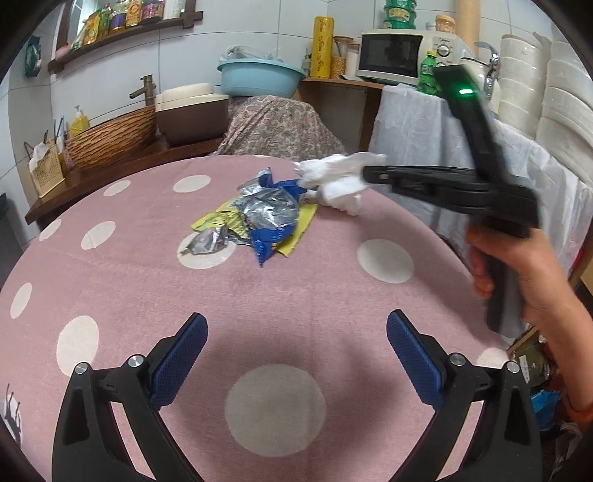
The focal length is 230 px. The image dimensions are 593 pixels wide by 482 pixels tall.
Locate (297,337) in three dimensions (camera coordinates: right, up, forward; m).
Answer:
(0.000, -0.069, 0.168)

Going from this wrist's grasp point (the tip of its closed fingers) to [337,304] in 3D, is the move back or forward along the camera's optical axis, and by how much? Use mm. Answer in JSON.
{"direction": "forward", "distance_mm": 63}

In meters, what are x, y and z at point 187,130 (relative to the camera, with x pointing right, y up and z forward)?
(-0.317, 0.340, 0.532)

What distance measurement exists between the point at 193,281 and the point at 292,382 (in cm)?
13.1

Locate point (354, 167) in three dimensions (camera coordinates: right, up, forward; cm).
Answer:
(6.2, 9.0, 23.5)

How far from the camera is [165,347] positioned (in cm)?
7.5

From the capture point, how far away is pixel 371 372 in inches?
5.75

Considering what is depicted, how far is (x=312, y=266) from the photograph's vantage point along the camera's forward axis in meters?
0.227

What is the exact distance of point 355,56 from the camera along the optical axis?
698 mm

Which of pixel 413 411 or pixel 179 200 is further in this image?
pixel 179 200

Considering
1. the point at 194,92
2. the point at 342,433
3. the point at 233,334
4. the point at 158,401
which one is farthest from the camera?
the point at 194,92

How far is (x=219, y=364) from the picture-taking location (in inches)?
5.71

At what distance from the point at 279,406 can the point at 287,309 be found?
0.082 meters

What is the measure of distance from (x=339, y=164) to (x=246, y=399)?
0.241 meters

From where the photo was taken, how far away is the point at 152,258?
0.219 m

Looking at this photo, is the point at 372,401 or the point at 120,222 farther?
the point at 120,222

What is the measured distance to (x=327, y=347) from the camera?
16.2cm

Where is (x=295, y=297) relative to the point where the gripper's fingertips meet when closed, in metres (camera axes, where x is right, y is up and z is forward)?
(-0.002, -0.008, 0.067)

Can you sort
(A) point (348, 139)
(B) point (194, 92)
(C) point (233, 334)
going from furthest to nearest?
1. (A) point (348, 139)
2. (B) point (194, 92)
3. (C) point (233, 334)

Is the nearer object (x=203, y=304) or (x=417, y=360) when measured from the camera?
(x=417, y=360)

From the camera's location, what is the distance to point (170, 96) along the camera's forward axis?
44.7 cm

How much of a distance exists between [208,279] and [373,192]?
0.957ft

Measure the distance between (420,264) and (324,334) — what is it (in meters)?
0.147

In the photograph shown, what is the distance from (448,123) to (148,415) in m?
0.711

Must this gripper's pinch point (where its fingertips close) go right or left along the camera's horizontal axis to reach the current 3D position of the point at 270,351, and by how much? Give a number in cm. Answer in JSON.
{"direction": "left", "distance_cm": 2.1}

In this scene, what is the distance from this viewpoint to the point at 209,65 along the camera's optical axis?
731 mm

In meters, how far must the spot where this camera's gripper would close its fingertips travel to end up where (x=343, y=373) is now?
0.067
